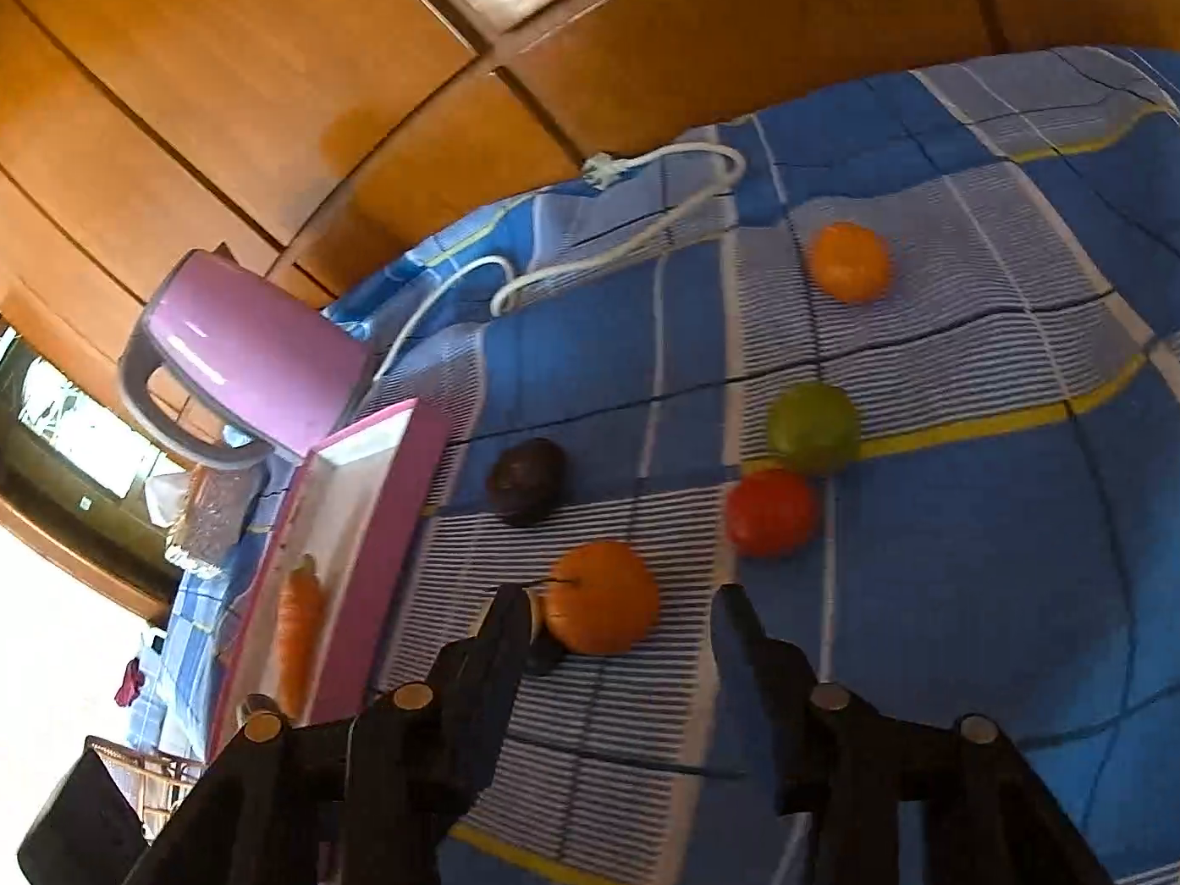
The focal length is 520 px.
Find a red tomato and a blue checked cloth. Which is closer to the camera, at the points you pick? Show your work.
Red tomato: at (771, 512), depth ≈ 15.3 cm
Blue checked cloth: at (1012, 587), depth ≈ 11.2 cm
Compare the depths: 11.2 < 15.3
Closer: blue checked cloth
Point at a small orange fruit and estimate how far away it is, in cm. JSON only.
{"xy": [849, 262], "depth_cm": 18.4}
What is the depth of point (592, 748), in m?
0.158
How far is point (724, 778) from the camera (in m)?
0.130
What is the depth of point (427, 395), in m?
0.362
